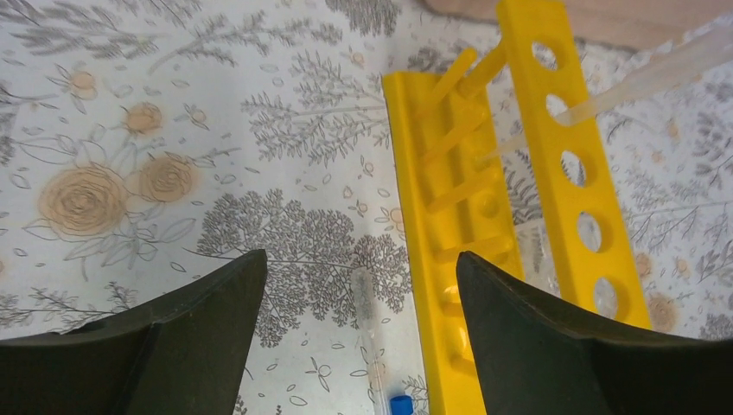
### In terms of the image's left and right, which way does the yellow rack near <454, 198> go to reach the floral-print table cover near <197, 146>?
left

### If the gripper were moved 7 centimetres forward, would its fingertips pass beyond the floral-print table cover near <197, 146>? Write 1 for yes and 0 for no.
0

